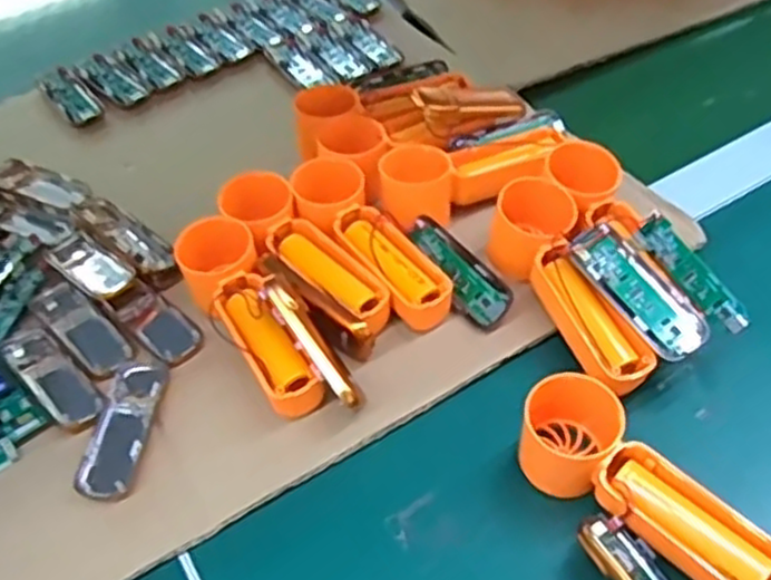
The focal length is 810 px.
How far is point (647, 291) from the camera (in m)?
0.41
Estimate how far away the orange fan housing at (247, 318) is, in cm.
44.2
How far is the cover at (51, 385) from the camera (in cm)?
44.8
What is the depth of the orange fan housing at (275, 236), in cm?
47.1
